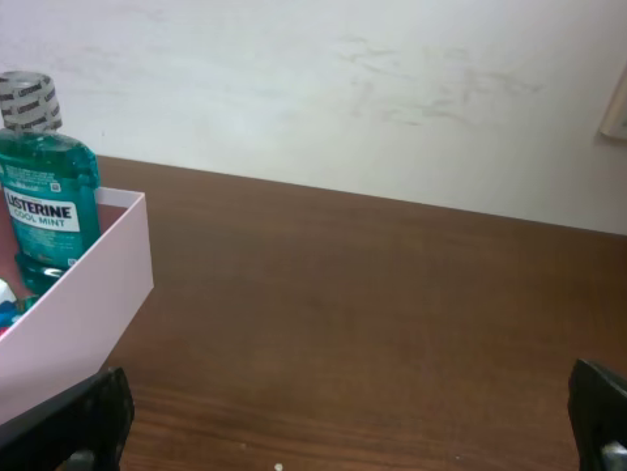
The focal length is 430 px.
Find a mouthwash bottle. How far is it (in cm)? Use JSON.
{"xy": [43, 164], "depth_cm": 28.3}
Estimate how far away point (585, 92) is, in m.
0.538
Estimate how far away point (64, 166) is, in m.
0.288
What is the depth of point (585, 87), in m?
0.536
